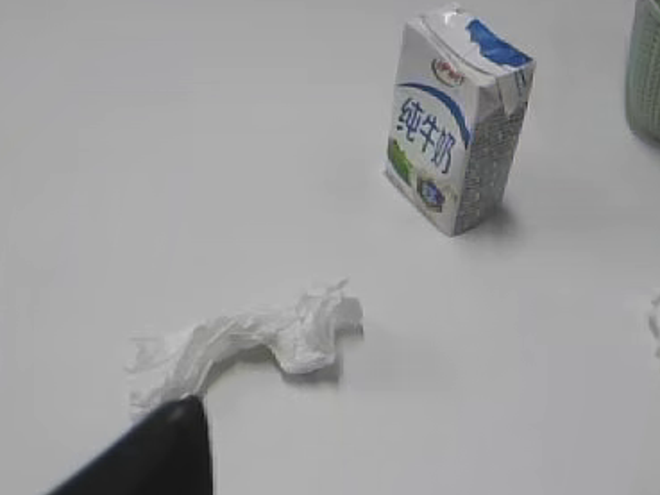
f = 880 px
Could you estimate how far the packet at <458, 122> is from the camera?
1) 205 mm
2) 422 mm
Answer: 2
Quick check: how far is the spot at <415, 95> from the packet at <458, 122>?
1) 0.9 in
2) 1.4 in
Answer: 2
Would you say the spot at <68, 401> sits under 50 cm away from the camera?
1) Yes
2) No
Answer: 1
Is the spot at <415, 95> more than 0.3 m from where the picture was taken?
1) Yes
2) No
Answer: 1
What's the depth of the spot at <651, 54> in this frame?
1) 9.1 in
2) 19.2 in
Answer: 2
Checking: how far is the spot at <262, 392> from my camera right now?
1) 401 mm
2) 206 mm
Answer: 1
